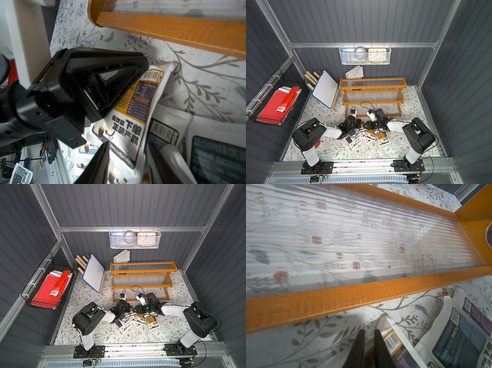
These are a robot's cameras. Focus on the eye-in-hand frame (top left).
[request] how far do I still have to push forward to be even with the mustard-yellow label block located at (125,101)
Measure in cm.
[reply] 4.0
